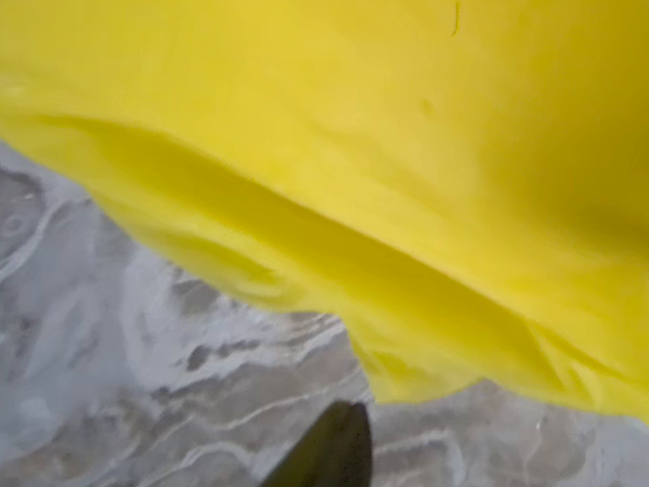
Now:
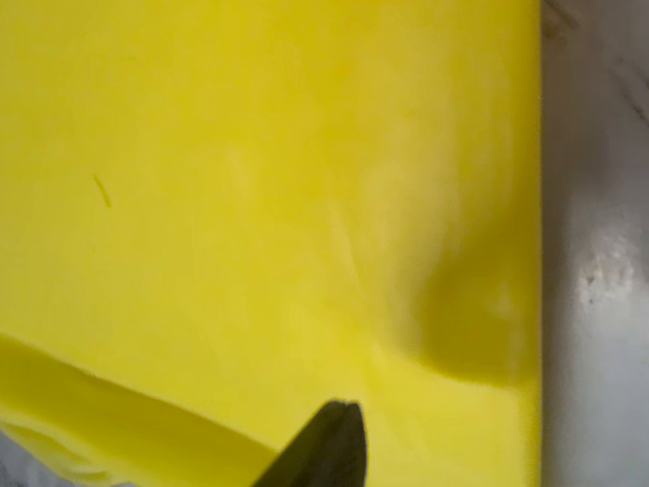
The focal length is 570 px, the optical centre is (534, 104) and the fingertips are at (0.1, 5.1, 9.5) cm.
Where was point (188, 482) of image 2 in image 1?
[417, 317]
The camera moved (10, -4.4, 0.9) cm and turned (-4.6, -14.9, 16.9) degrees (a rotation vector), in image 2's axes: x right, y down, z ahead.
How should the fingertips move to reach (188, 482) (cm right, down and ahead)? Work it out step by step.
Same point in image 1: (417, 317)
Lens distortion: small
Corrected for the turn = (417, 317) rotated by (4.6, 14.9, -16.9) degrees = (624, 268)
Shift in x = 624 - 188 = 436 px
Pixels from centre = 624 - 534 = 90 px
Depth = (focal length · move right - pixels from centre · move ahead) / shift = (570 · 10 - 90 · 0.9) / 436 = (5700 - 81) / 436 = 5619 / 436 = 12.9 cm
Right of the camera ≈ -7.9 cm
Down from the camera ≈ 8.0 cm
Offset = (right, down, depth) - fingertips = (-7.9, 8.0, 12.9) - (0.1, 5.1, 9.5) = (-8.0, 2.9, 3.4) cm
Would closing now pinch that exact spot? no
